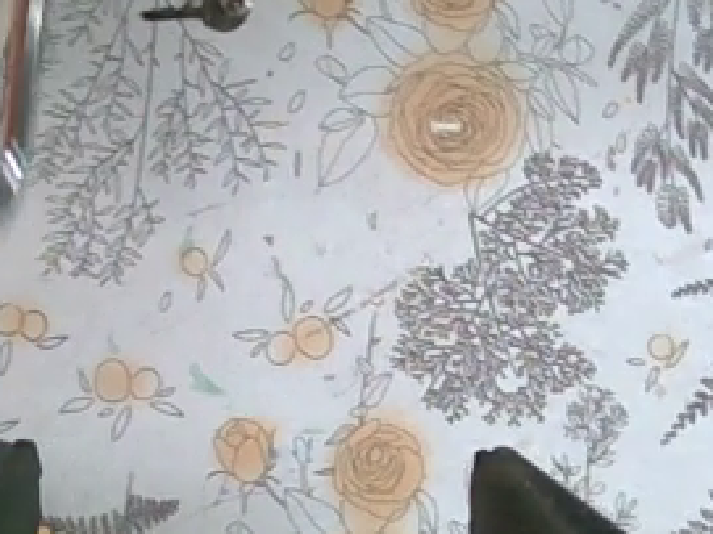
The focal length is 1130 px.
(1) what is distance of pixel (293, 48) to the camera
Measure in centimeters. Leave out the unit.
Solution: 34.6
(2) what is distance of pixel (440, 519) to the camera
Measure in centimeters. Leave out the unit.
Solution: 33.1
(3) what is distance of pixel (395, 319) to the camera
Measure in centimeters. Leave out the unit.
Solution: 33.7
(4) what is distance of pixel (530, 487) to the camera
Measure in centimeters. Leave out the unit.
Solution: 12.6
